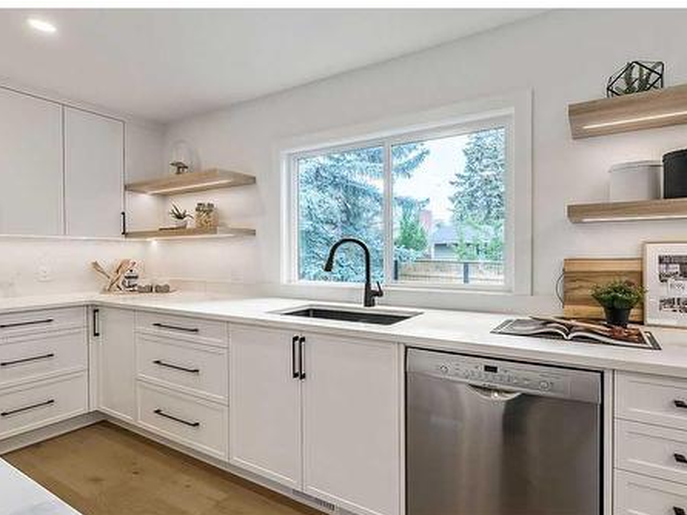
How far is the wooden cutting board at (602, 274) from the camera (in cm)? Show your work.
Edge pixels: (560, 288), (642, 288)
Physical size ~ 36.9 cm
Size in the image = 642 - 560 = 82 px
Focal length ~ 390 px
Depth = focal length * physical size / size in the image = 390 * 36.9 / 82 = 175.5 cm
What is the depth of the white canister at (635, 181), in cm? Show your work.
Edge pixels: (608, 179), (661, 179)
Physical size ~ 21.6 cm
Size in the image = 661 - 608 = 53 px
Depth = focal length * physical size / size in the image = 390 * 21.6 / 53 = 158.9 cm
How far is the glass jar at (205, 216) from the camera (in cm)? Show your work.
Edge pixels: (205, 201), (205, 228)
Physical size ~ 20.6 cm
Size in the image = 228 - 201 = 27 px
Depth = focal length * physical size / size in the image = 390 * 20.6 / 27 = 297.6 cm
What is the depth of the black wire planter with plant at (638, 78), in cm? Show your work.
Edge pixels: (606, 82), (664, 72)
Physical size ~ 23.9 cm
Size in the image = sqrt((664 - 606)**2 + (82 - 72)**2) = 59 px
Depth = focal length * physical size / size in the image = 390 * 23.9 / 59 = 158.0 cm
